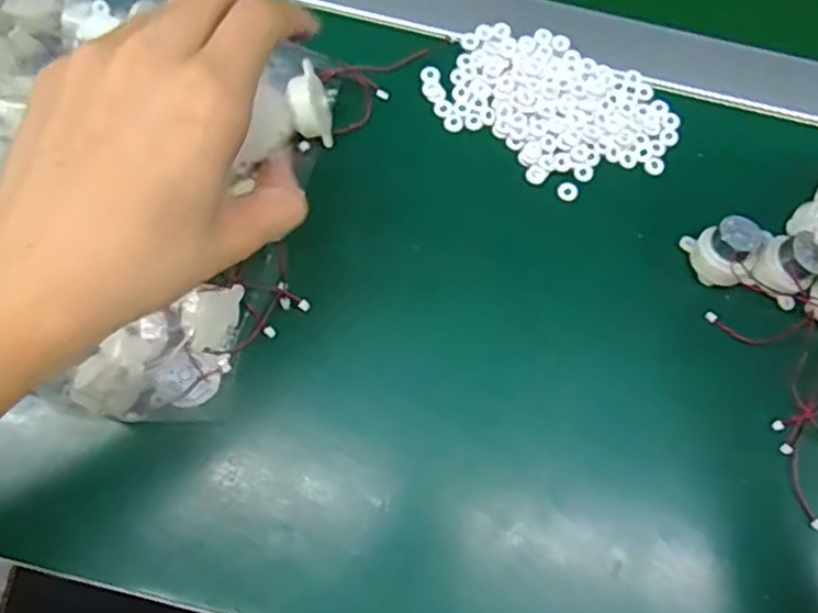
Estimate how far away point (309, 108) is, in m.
0.363
